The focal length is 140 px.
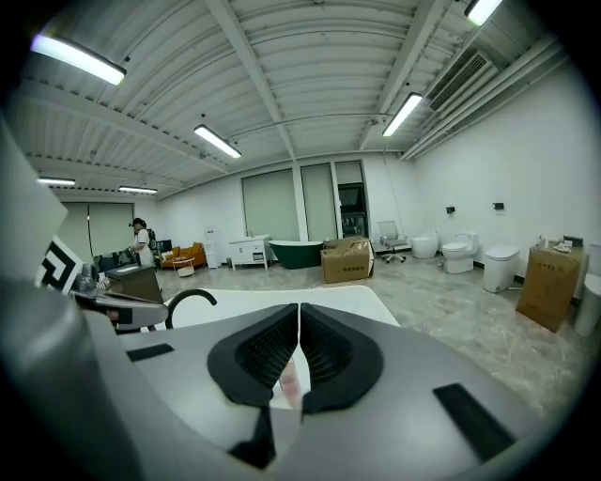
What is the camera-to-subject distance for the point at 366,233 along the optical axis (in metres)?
3.631

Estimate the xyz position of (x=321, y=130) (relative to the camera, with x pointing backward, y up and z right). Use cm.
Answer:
(-250.1, 226.3, 44.3)

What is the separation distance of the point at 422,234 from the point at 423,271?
5.548 feet

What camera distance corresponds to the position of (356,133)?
2631 mm

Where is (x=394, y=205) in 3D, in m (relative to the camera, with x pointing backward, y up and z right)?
(-3.264, 0.892, 2.474)

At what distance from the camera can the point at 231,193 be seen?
3885 mm

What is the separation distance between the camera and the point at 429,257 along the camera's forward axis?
2520 mm

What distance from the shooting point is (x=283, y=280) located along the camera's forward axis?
2.611 meters

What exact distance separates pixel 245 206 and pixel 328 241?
259.9 centimetres

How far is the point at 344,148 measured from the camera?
10.284 feet

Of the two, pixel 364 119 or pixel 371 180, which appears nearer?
pixel 364 119

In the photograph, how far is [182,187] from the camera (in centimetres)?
375.8

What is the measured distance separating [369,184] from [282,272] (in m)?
3.098

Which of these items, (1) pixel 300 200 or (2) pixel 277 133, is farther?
(1) pixel 300 200

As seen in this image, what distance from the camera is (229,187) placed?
3.870 meters

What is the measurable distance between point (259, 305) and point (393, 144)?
439.8 cm

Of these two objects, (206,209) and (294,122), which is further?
(206,209)
